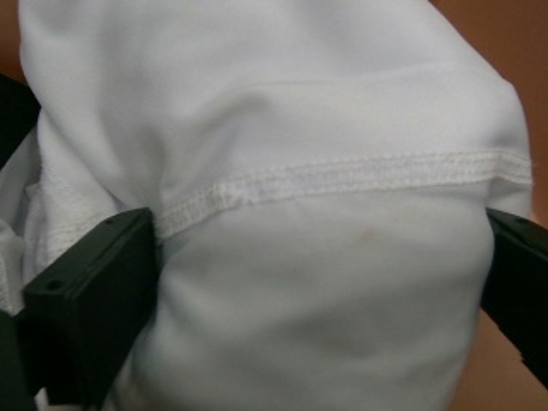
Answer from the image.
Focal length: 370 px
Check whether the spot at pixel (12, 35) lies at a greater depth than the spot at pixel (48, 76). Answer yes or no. Yes.
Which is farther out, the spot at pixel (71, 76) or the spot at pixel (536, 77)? The spot at pixel (536, 77).
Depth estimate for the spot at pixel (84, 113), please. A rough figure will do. About 9 cm.
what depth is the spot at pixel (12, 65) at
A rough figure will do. About 11 cm.
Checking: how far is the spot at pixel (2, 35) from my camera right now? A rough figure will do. About 11 cm.
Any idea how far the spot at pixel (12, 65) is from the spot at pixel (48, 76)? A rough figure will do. About 3 cm.
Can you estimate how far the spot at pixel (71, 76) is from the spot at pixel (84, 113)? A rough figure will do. About 1 cm.
